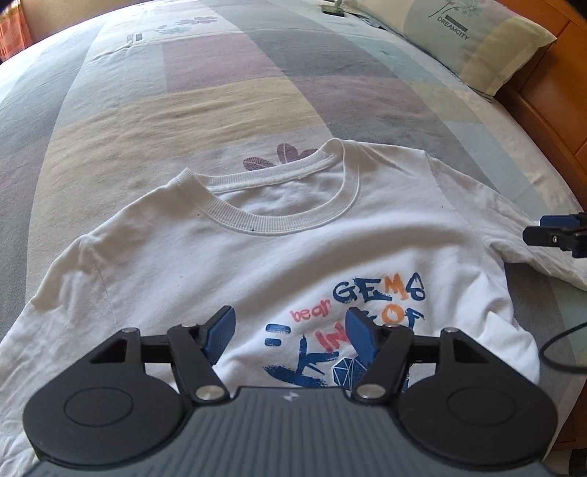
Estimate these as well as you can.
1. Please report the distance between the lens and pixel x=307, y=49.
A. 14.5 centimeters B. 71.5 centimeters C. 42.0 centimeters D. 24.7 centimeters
C. 42.0 centimeters
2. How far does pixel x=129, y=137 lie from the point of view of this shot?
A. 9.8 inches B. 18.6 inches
A. 9.8 inches
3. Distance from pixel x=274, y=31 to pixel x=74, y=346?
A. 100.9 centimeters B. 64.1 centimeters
B. 64.1 centimeters
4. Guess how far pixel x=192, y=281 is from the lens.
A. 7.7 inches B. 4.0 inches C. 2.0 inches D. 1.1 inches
A. 7.7 inches
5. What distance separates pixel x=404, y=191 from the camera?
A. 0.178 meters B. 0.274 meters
B. 0.274 meters
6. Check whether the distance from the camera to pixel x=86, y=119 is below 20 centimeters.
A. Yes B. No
B. No
